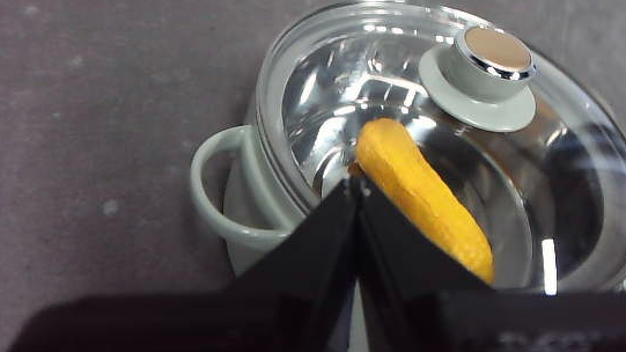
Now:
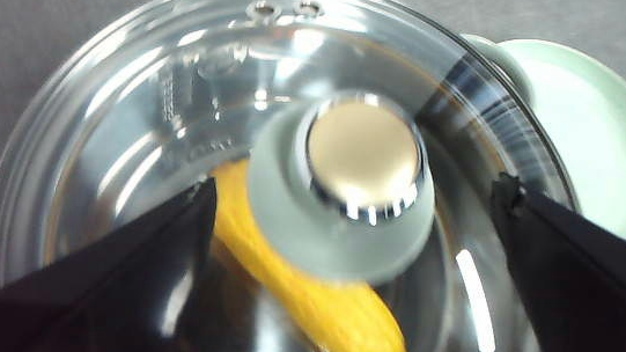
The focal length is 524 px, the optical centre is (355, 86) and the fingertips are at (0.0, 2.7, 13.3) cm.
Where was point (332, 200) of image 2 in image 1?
[481, 63]
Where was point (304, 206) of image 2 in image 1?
[456, 86]
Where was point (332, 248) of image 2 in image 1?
[469, 108]
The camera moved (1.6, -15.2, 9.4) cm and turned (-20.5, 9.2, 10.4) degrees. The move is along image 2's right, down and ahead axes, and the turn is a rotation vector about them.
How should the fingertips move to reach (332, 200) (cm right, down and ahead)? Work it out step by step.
Match in image 1: (481, 63)
Lens distortion: small
With the camera's turn undone = (481, 63) rotated by (20.5, -9.2, -10.4) degrees = (377, -150)
Shift in y = -150 - 200 = -350 px
Pixels from centre = -150 - 86 = -236 px
Depth = (focal length × move down - pixels from centre × move ahead) / shift = (524 × (-15.2) - (-236) × 9.4) / (-350) = (-7964.8 - (-2218.4)) / (-350) = -5746.4 / (-350) = 16.4 cm
Right of the camera = (x - centre x) × depth / focal length = (332 - 355) × 16.4 / 524 = -0.7 cm
Down from the camera = (y - centre y) × depth / focal length = (200 - 86) × 16.4 / 524 = 3.6 cm
From the fingertips = (right, down, depth) - fingertips = (-0.7, 3.6, 16.4) - (0.0, 2.7, 13.3) = (-0.7, 0.9, 3.1) cm
Between the fingers? no
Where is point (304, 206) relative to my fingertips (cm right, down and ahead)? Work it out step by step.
Match in image 1: (456, 86)
Lens distortion: small
With the camera's turn undone = (456, 86) rotated by (20.5, -9.2, -10.4) degrees = (355, -119)
Shift in y = -119 - 206 = -325 px
Pixels from centre = -119 - 86 = -205 px
Depth = (focal length × move down - pixels from centre × move ahead) / shift = (524 × (-15.2) - (-205) × 9.4) / (-325) = (-7964.8 - (-1927)) / (-325) = -6037.8 / (-325) = 18.6 cm
Right of the camera = (x - centre x) × depth / focal length = (304 - 355) × 18.6 / 524 = -1.8 cm
Down from the camera = (y - centre y) × depth / focal length = (206 - 86) × 18.6 / 524 = 4.3 cm
From the fingertips = (right, down, depth) - fingertips = (-1.8, 4.3, 18.6) - (0.0, 2.7, 13.3) = (-1.8, 1.6, 5.3) cm
Between the fingers? no
